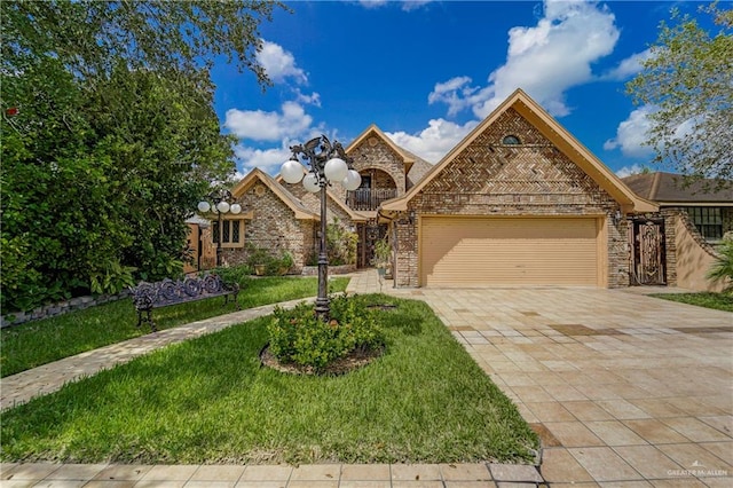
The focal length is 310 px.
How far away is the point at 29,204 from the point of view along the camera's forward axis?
636cm

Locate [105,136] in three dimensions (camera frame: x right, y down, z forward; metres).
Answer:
(-6.78, -2.79, 8.09)

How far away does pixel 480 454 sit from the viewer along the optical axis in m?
2.49

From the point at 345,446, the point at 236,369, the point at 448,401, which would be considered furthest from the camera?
the point at 236,369

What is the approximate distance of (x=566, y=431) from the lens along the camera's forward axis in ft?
9.34

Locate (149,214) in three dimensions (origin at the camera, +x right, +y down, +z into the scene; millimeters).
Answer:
(-7497, -1009, 10734)

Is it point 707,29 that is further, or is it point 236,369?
point 707,29

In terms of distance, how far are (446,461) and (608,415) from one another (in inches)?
75.7

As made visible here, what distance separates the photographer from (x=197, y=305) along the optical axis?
8.30m

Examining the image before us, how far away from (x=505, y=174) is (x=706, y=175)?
19.5 feet

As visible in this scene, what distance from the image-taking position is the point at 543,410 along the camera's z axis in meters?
3.20

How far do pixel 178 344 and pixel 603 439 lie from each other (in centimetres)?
580

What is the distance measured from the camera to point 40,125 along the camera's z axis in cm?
709

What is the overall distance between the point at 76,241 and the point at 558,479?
9.67 m

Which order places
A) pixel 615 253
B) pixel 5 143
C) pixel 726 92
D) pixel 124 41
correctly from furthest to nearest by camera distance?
pixel 615 253
pixel 726 92
pixel 124 41
pixel 5 143

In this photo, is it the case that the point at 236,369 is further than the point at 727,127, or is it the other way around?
the point at 727,127

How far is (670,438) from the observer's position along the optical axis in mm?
2748

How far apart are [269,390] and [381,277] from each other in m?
10.6

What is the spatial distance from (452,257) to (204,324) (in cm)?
830

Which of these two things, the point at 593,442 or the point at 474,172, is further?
the point at 474,172

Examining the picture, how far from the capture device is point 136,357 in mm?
4645

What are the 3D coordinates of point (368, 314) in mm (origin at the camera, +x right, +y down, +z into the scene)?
(28, 1155, 5094)

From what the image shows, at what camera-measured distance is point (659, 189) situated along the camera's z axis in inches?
640
